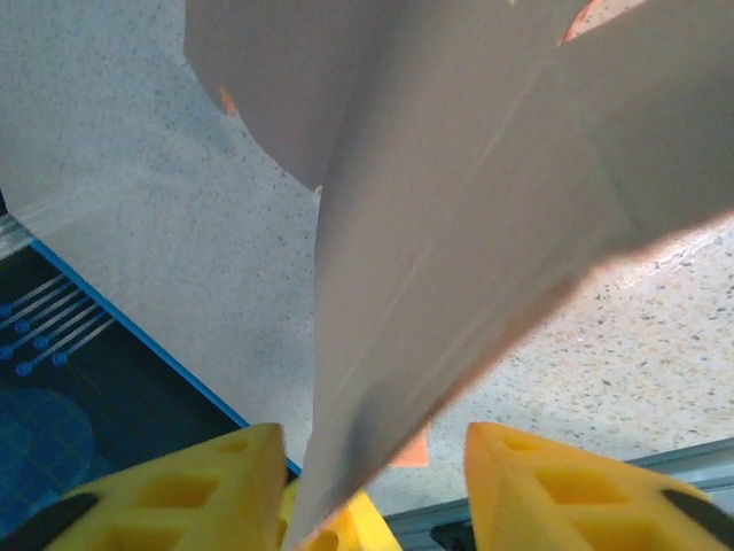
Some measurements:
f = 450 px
Q: distance between the spot at pixel column 304, row 440 and the spot at pixel column 529, row 419 in mm?
342 mm

How far does the camera sit from the spot at pixel column 529, row 419 in mm?
338 mm

Taking depth into account, what's the distance between the spot at pixel column 235, row 488 and the spot at pixel column 506, row 534 in mm?
41 mm

